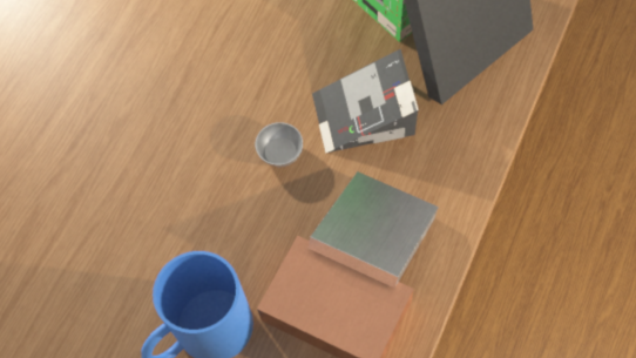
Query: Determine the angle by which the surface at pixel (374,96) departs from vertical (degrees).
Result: 62
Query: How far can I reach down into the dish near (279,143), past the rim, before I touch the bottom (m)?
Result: 0.019
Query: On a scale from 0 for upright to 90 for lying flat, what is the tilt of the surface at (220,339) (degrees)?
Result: 0
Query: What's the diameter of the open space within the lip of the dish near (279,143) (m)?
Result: 0.049
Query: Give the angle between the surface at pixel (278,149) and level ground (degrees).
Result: 0
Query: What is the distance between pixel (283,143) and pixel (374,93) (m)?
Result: 0.115
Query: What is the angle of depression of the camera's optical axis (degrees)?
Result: 64
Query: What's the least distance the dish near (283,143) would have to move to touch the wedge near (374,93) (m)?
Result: 0.028
